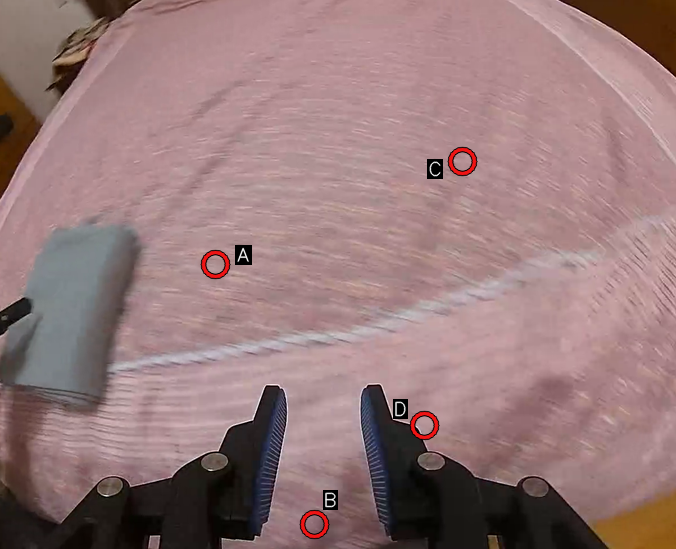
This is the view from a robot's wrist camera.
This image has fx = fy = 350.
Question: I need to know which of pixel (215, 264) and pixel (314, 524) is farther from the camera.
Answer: Pixel (215, 264).

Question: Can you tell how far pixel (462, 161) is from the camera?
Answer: 11.3 inches.

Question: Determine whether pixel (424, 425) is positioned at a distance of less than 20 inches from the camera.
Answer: Yes.

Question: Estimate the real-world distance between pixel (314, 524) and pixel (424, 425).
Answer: 3.9 inches.

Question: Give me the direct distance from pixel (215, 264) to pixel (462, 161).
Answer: 9.3 inches.

